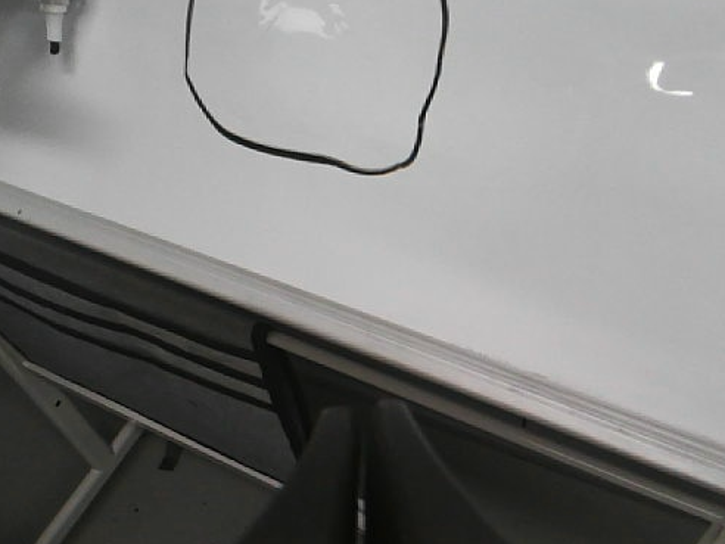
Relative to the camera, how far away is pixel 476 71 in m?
0.307

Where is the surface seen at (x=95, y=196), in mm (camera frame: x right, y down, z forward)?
(-154, -43, 419)

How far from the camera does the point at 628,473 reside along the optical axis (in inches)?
15.88

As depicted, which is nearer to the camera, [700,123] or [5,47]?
[700,123]

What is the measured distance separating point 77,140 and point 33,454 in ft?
3.449

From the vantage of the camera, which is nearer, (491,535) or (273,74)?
(491,535)

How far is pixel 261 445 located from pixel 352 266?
37.8 cm

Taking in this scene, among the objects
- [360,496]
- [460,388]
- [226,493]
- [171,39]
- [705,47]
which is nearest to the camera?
[360,496]

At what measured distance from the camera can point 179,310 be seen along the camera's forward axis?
21.02 inches

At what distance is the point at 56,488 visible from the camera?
1257mm

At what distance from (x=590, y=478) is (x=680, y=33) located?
261 millimetres

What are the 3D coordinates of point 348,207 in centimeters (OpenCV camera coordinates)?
(-0.7, -3.2, 35.0)

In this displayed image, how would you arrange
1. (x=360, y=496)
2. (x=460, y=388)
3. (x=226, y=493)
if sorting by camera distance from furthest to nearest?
1. (x=226, y=493)
2. (x=460, y=388)
3. (x=360, y=496)

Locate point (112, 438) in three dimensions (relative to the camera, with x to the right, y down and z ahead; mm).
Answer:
(-406, 271, 1188)

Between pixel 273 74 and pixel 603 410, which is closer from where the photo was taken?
pixel 603 410

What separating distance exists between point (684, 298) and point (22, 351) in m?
0.768

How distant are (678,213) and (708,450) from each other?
101 millimetres

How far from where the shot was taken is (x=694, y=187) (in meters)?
0.281

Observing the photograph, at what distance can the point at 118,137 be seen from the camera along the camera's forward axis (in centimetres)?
40.1

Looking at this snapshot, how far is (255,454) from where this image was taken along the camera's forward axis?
718 millimetres

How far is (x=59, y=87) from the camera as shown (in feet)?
1.345

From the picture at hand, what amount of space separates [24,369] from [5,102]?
0.570 metres

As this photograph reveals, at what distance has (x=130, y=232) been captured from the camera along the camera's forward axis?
1.355ft
